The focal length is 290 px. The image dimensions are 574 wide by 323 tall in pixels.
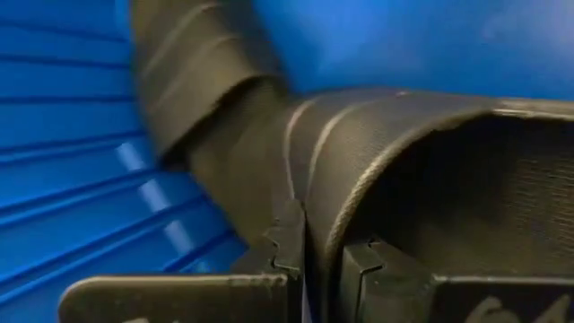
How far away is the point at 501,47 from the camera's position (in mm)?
142

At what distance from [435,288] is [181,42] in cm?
19.9

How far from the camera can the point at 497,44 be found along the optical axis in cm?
14.2

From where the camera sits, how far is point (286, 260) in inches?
2.41

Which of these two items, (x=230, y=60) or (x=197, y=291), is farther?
(x=230, y=60)

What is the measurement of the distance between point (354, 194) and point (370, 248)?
0.013m

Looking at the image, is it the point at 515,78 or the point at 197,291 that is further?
the point at 515,78

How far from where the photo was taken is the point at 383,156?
0.073 m

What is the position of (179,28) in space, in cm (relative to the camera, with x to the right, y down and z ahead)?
(-7.1, -8.8, 18.7)

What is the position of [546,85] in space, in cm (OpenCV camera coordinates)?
(12.1, -3.7, 13.5)

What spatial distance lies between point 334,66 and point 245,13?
0.070 m

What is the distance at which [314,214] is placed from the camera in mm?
87

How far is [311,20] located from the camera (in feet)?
0.626

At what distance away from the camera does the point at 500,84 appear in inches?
5.66

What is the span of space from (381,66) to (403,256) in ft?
0.450

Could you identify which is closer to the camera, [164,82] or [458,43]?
[458,43]

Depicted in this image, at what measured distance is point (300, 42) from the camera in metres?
0.197
